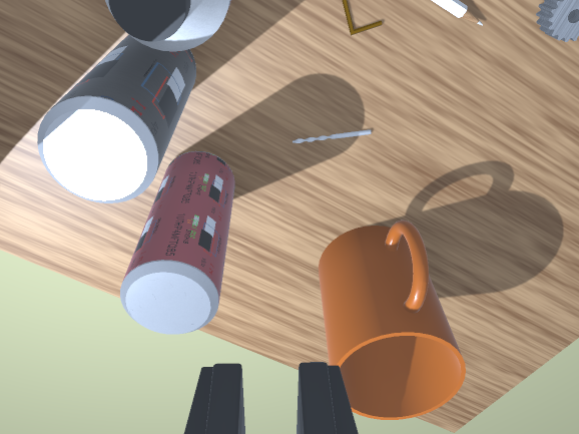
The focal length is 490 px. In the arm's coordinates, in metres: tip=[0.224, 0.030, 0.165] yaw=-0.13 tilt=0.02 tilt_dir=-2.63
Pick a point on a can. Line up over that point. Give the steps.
Can: pixel (117, 122)
Going straight down, the gripper lands at: (273, 62)
Gap right in the image ≈ -0.065 m
Gap up in the image ≈ 0.014 m, ignoring height (the point only appears below the landing spot because of the viewpoint)
Image right, in the arm's axes = (cos(yaw), sin(yaw)) = (cos(-0.13), sin(-0.13)) = (0.992, -0.130)
Image up, in the arm's axes = (-sin(yaw), cos(yaw)) = (0.130, 0.992)
Move = gap right × image right + gap up × image up = -0.065 × (0.992, -0.130) + 0.014 × (0.130, 0.992) = (-0.063, 0.022) m
New position = tip + move = (0.224, 0.030) + (-0.063, 0.022) = (0.161, 0.052) m
Distance to move = √((-0.063)² + 0.022²) = 0.067 m
Lined up before moving (within 0.02 m)? 0.067 ≥ 0.02, so no
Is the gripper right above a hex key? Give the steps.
Hex key: pixel (345, 1)
Going straight down, the gripper lands at: (273, 62)
Gap right in the image ≈ 0.044 m
Gap up in the image ≈ 0.038 m
Image right, in the arm's axes = (cos(yaw), sin(yaw)) = (cos(-0.13), sin(-0.13)) = (0.992, -0.130)
Image up, in the arm's axes = (-sin(yaw), cos(yaw)) = (0.130, 0.992)
Move = gap right × image right + gap up × image up = 0.044 × (0.992, -0.130) + 0.038 × (0.130, 0.992) = (0.049, 0.032) m
New position = tip + move = (0.224, 0.030) + (0.049, 0.032) = (0.273, 0.062) m
Distance to move = √(0.049² + 0.032²) = 0.059 m
Lined up (within 0.02 m)? 0.059 ≥ 0.02, so no
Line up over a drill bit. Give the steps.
Drill bit: pixel (335, 136)
Going straight down, the gripper lands at: (273, 62)
Gap right in the image ≈ 0.044 m
Gap up in the image ≈ -0.054 m
Image right, in the arm's axes = (cos(yaw), sin(yaw)) = (cos(-0.13), sin(-0.13)) = (0.992, -0.130)
Image up, in the arm's axes = (-sin(yaw), cos(yaw)) = (0.130, 0.992)
Move = gap right × image right + gap up × image up = 0.044 × (0.992, -0.130) + (-0.054) × (0.130, 0.992) = (0.037, -0.059) m
New position = tip + move = (0.224, 0.030) + (0.037, -0.059) = (0.261, -0.029) m
Distance to move = √(0.037² + (-0.059)²) = 0.070 m
Lined up before moving (within 0.02 m)? 0.070 ≥ 0.02, so no
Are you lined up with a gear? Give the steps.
Gear: pixel (568, 13)
Going straight down, the gripper lands at: (273, 62)
Gap right in the image ≈ 0.178 m
Gap up in the image ≈ 0.034 m
Image right, in the arm's axes = (cos(yaw), sin(yaw)) = (cos(-0.13), sin(-0.13)) = (0.992, -0.130)
Image up, in the arm's axes = (-sin(yaw), cos(yaw)) = (0.130, 0.992)
Move = gap right × image right + gap up × image up = 0.178 × (0.992, -0.130) + 0.034 × (0.130, 0.992) = (0.181, 0.011) m
New position = tip + move = (0.224, 0.030) + (0.181, 0.011) = (0.405, 0.041) m
Distance to move = √(0.181² + 0.011²) = 0.181 m
Lined up (within 0.02 m)? 0.181 ≥ 0.02, so no
